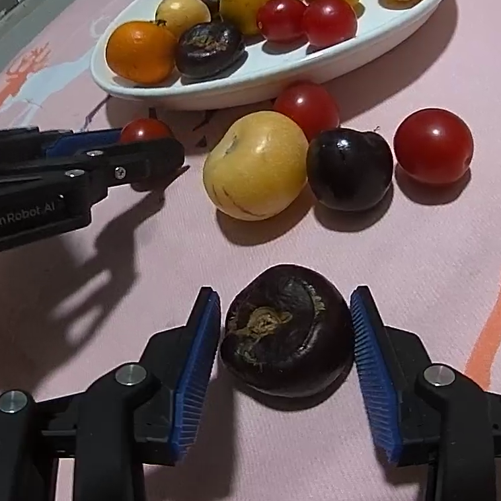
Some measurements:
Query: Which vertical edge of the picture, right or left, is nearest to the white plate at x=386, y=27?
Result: right
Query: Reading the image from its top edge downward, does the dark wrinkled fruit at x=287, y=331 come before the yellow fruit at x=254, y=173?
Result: no
